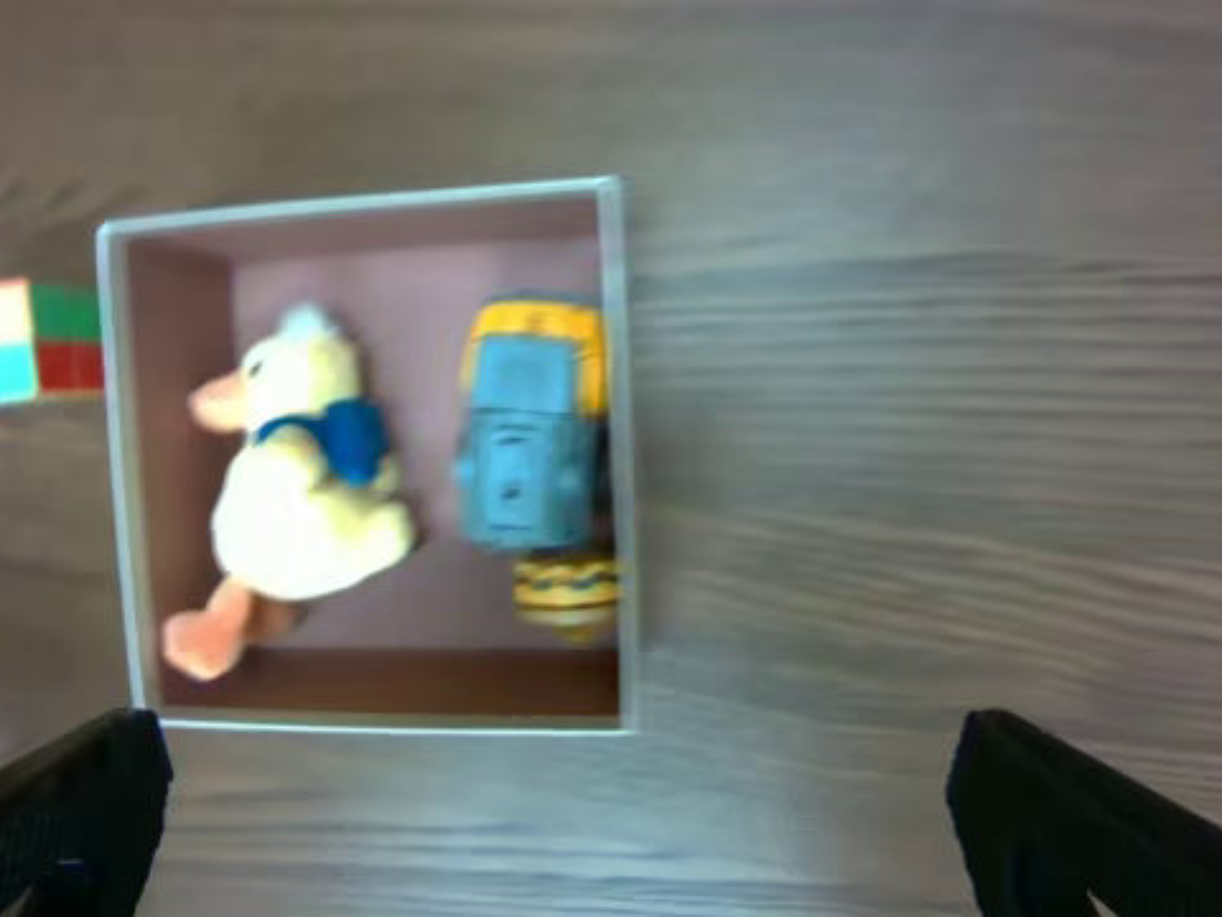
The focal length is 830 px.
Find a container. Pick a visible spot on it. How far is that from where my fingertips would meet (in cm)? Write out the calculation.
Where the fingertips would meet: pixel (543, 758), depth ≈ 9.5 cm
Container: pixel (413, 658), depth ≈ 38.8 cm
Forward = object depth - fingertip depth = 38.8 - 9.5 = 29.3 cm
Right of the fingertips ≈ -6.2 cm
Down from the fingertips ≈ 6.1 cm
Straight-line distance = sqrt(forward^2 + right^2 + down^2) = sqrt(29.3^2 + (-6.2)^2 + 6.1^2) = 30.6 cm
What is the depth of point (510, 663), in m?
0.374
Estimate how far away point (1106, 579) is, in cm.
34.2
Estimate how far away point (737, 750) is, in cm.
37.2
